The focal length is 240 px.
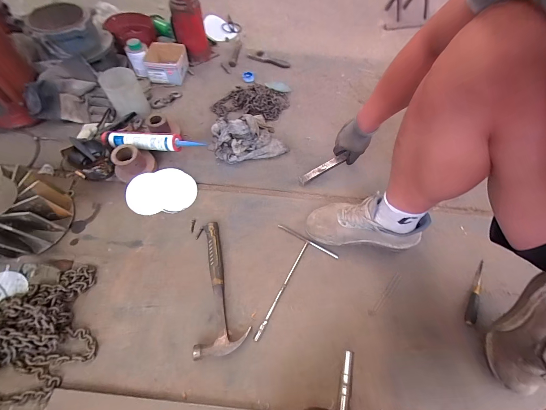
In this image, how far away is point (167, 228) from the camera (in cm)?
69.6

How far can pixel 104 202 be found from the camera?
73.5 cm

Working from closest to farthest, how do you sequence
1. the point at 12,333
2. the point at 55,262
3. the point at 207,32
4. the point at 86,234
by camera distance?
the point at 12,333 → the point at 55,262 → the point at 86,234 → the point at 207,32

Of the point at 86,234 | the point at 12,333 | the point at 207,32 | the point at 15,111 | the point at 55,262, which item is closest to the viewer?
the point at 12,333

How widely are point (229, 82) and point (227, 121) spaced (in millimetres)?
320

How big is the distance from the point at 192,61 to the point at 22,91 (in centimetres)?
62.3

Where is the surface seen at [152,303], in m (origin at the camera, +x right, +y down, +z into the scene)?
(-0.300, 0.244, 0.608)

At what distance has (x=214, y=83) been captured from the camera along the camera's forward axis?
106.7cm

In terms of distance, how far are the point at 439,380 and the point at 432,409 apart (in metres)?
0.062

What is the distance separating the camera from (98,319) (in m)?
0.582

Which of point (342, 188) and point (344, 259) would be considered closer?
point (344, 259)

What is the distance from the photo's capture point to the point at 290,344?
567 mm

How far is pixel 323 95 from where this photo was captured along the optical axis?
103.7 centimetres

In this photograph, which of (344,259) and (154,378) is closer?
(154,378)

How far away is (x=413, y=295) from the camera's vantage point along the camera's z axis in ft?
2.111

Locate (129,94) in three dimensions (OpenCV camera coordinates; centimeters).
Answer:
(-50.4, -38.9, 85.8)

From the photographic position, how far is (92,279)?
618 mm

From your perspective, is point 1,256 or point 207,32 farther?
point 207,32

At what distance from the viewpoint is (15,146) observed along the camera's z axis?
0.863m

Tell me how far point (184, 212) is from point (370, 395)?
64.4 centimetres

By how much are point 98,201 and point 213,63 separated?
2.613 ft

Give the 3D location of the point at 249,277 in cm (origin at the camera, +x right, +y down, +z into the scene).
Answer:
(-6.1, 19.1, 64.0)

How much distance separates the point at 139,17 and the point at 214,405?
160.7cm
